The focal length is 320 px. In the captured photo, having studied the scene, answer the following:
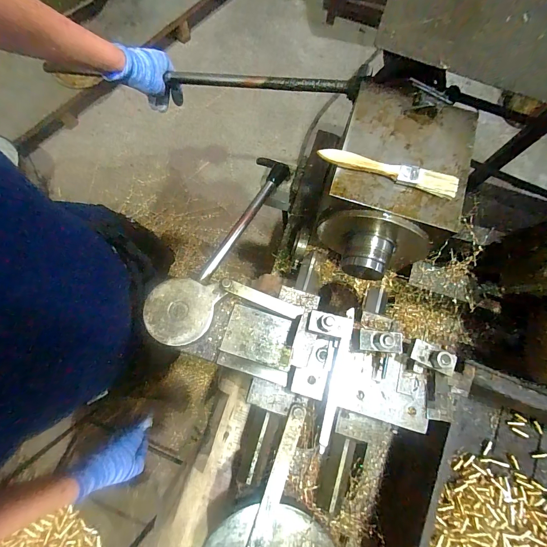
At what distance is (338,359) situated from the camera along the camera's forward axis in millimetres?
425

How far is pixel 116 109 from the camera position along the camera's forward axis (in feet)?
5.31

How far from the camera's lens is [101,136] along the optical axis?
1.59 metres

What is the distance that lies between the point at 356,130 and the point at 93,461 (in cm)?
58.1

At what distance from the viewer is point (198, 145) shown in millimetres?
1565

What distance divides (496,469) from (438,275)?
340 mm

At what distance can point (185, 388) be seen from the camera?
126.6 centimetres

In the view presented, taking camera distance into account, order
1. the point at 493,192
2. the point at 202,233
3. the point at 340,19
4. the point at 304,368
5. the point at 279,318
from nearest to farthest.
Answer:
the point at 304,368 → the point at 279,318 → the point at 493,192 → the point at 202,233 → the point at 340,19

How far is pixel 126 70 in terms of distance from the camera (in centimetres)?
47.1

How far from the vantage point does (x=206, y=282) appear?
49.0cm

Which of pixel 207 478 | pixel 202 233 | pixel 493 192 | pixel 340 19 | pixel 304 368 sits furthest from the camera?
pixel 340 19

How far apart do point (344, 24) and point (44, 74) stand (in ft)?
5.07

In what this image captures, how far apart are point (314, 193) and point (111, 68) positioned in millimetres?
426

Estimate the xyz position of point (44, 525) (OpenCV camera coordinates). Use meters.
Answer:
(-0.427, 0.469, 0.599)

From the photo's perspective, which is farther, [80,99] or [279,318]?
[80,99]

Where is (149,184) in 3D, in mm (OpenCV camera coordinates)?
(-577, -412, 1494)

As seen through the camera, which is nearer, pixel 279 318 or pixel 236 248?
pixel 279 318

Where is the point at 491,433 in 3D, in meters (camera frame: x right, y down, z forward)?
(0.385, 0.283, 0.568)

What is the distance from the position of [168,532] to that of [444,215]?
665 mm

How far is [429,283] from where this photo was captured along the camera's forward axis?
572 mm

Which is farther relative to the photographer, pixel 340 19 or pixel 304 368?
pixel 340 19

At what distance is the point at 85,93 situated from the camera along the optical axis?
1.50 metres

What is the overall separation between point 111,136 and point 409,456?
5.814 ft
